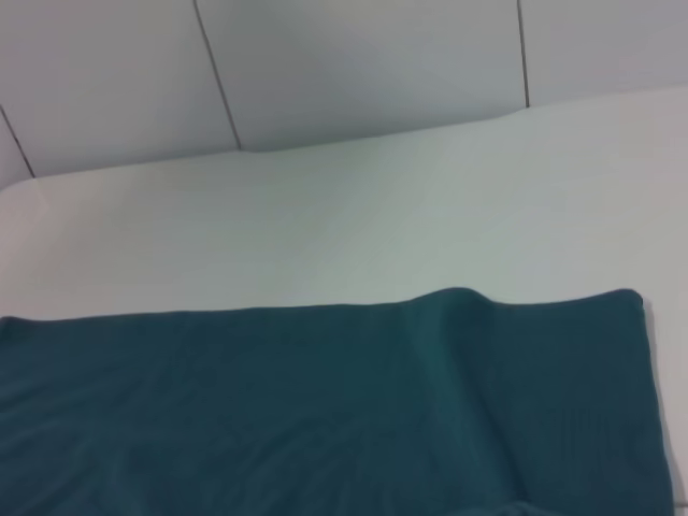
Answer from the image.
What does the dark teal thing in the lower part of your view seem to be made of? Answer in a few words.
Soft fabric or cloth
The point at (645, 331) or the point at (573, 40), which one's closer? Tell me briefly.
The point at (645, 331).
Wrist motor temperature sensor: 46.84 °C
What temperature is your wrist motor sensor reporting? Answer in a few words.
46.84 °C
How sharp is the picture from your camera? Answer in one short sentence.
The picture is rather soft and slightly blurry.
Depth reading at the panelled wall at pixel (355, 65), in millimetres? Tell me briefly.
821 millimetres from the camera.
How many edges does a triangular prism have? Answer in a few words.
Nine edges
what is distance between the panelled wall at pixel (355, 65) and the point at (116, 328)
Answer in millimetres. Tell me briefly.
roughly 458 millimetres
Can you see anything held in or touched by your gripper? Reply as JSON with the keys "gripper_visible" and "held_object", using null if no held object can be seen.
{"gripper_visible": false, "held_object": null}
